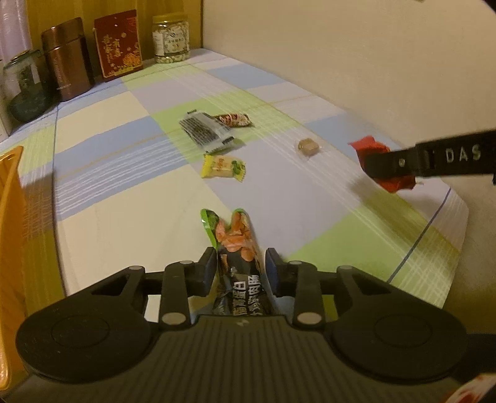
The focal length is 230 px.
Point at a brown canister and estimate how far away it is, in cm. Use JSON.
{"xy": [71, 77], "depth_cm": 37.1}
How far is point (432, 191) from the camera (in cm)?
24.5
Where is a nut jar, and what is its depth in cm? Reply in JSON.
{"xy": [171, 28], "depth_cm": 45.3}
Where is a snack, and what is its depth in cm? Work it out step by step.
Location: (216, 165)
Opposite edges: (203, 165), (245, 170)
Span in the image = √((245 − 203)² + (170 − 165)²) = 42 px
Real span ≈ 4.6 cm
Depth = focal length × real span ÷ span in the image = 230 × 4.6 ÷ 42 = 25.2 cm
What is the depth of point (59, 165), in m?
0.249
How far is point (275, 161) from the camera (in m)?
0.262
